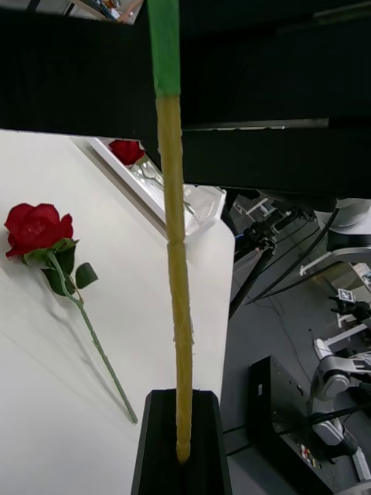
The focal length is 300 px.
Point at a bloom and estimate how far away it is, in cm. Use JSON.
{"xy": [26, 227], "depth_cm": 37.5}
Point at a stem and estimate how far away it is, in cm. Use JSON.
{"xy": [52, 257], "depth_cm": 39.5}
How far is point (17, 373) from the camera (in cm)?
31.5
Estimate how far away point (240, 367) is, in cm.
213.0
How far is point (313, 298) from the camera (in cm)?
502.4
